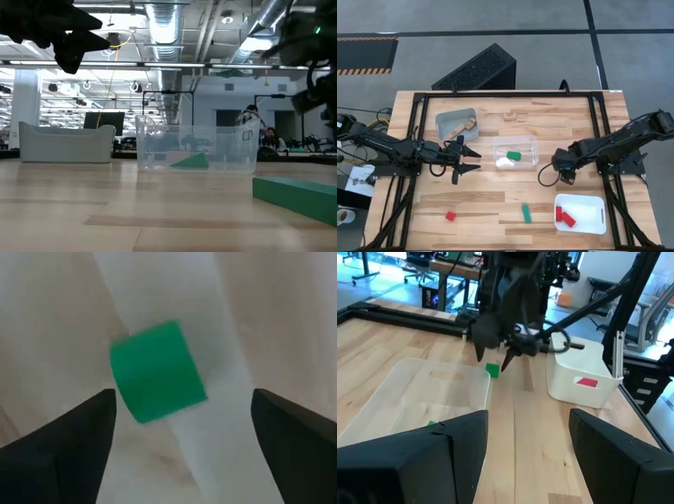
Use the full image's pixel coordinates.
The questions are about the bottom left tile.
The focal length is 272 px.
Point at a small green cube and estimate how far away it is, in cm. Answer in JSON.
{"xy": [156, 372], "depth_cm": 9.7}
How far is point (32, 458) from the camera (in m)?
0.06
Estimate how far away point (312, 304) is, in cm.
11.3
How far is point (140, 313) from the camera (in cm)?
11.0
